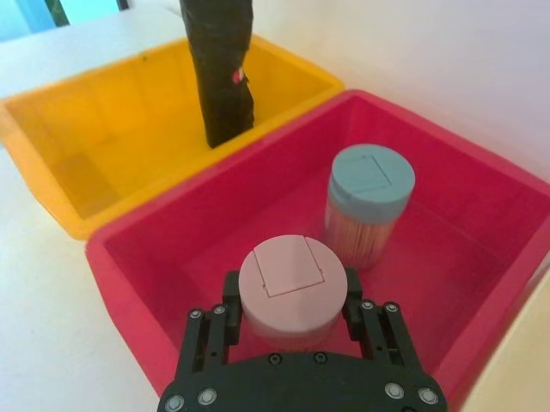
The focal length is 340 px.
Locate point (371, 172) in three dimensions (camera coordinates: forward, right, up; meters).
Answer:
(0.201, 0.057, 0.019)

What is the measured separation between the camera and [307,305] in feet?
0.489

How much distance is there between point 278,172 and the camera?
26.5 centimetres

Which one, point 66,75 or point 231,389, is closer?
point 231,389

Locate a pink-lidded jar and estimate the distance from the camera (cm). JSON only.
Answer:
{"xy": [292, 282], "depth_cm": 15.5}

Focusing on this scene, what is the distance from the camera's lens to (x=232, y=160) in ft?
0.755

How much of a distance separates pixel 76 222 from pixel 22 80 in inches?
13.97

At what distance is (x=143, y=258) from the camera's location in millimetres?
217

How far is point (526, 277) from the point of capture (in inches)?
6.54

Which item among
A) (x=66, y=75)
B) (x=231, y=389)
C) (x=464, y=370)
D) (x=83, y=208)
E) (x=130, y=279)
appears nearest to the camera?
(x=231, y=389)

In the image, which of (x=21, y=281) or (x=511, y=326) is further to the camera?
(x=21, y=281)

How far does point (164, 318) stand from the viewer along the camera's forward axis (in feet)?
0.745

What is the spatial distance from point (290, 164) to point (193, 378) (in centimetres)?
18.9

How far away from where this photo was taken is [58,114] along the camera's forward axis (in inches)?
11.85

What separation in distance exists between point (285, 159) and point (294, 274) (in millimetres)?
125

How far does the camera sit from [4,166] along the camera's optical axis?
32.8cm

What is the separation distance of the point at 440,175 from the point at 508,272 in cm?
10.1

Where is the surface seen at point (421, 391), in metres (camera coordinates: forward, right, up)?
(0.098, 0.043, -0.055)
